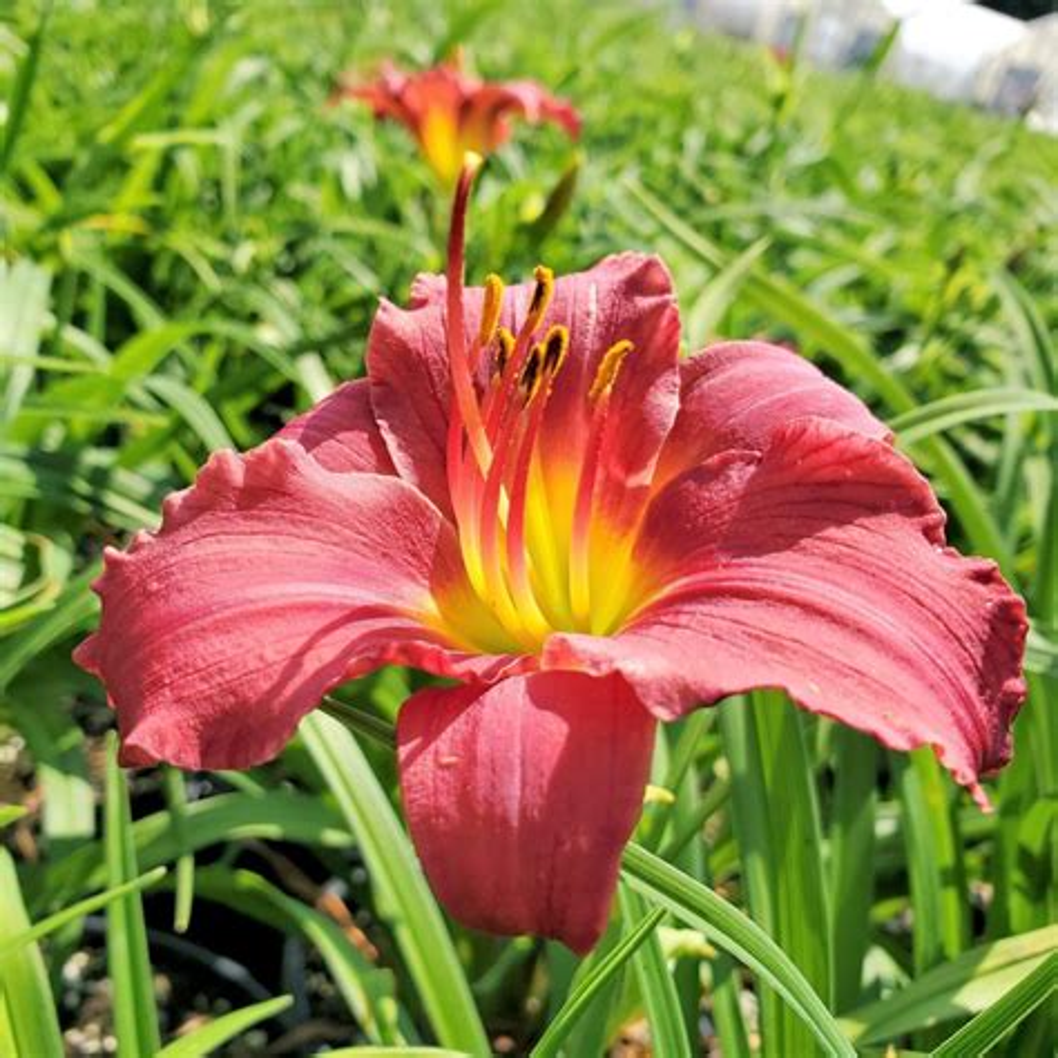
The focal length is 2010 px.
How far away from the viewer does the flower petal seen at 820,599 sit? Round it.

Around 0.26 metres.

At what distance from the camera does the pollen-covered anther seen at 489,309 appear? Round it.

Around 0.28 metres.

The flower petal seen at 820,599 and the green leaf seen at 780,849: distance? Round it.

Around 0.06 metres.

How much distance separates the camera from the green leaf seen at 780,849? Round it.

Around 0.30 metres.

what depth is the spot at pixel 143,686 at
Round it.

Around 0.25 metres.

